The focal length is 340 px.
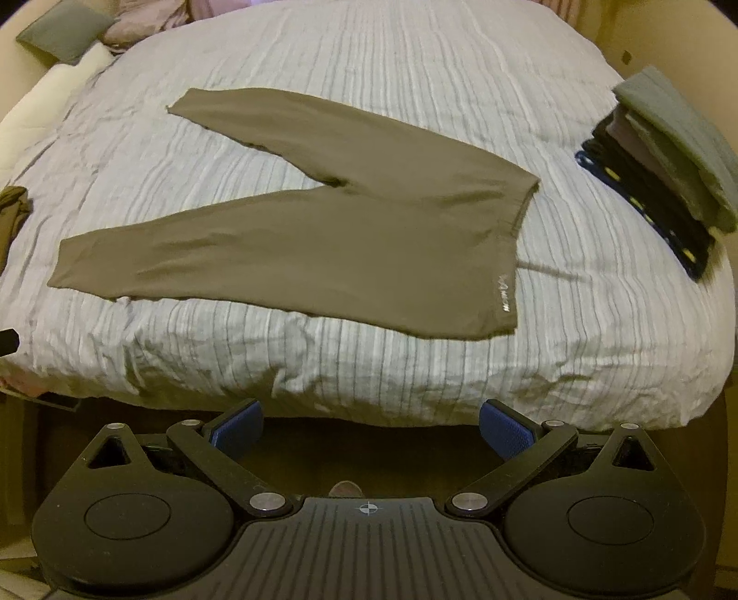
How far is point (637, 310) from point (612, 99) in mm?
633

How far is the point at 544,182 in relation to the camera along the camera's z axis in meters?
0.476

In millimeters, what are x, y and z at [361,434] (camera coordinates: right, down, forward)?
(-16, 297, 884)

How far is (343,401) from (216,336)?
176 millimetres

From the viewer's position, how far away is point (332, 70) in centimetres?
63.8

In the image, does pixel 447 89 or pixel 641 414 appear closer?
pixel 641 414

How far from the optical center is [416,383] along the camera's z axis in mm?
378

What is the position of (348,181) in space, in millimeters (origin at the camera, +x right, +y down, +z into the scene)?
(-28, -206, 473)

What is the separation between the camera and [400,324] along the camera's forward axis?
0.382 m

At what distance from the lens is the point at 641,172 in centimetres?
39.9

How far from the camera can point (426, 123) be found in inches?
21.49

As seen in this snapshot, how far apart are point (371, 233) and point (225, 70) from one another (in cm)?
74.3

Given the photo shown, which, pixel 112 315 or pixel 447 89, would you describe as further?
pixel 447 89

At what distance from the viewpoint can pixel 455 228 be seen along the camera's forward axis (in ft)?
1.404

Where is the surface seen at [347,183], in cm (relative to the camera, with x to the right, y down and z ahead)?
(-3.0, -20.6, 47.7)

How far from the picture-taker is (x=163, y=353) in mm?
407

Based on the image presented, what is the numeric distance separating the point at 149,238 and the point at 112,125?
1.961ft

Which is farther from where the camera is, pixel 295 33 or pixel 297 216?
pixel 295 33

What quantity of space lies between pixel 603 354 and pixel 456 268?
22.5cm

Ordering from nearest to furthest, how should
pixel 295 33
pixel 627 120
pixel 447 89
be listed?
pixel 627 120
pixel 447 89
pixel 295 33

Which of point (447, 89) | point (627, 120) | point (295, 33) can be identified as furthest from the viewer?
point (295, 33)

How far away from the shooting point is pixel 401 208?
17.63 inches

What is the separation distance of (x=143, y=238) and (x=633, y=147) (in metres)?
0.831
